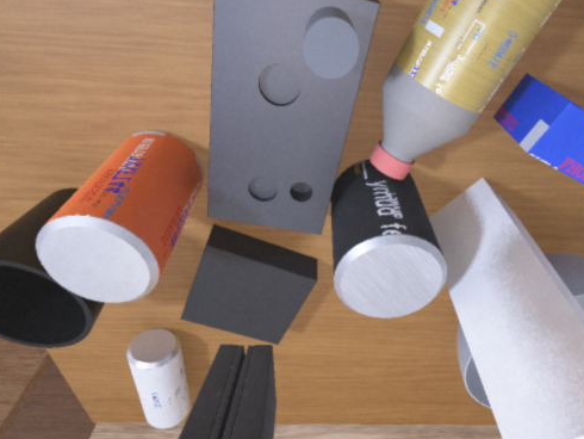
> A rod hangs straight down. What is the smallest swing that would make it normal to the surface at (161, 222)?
90°
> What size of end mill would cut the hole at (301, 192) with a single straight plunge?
1.6 cm
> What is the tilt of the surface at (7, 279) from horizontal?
87°
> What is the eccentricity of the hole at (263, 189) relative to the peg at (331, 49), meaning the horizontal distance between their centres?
10.8 cm
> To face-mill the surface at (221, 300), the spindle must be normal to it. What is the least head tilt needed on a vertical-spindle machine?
0°
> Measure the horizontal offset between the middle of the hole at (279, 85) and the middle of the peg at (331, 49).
4.0 cm
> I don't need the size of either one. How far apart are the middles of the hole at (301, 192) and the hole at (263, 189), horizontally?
2.7 cm
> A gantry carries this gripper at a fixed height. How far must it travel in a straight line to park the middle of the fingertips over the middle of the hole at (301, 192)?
4.2 cm
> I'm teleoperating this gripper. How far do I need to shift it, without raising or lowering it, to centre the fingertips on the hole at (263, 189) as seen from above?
4.3 cm
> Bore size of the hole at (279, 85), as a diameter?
2.5 cm
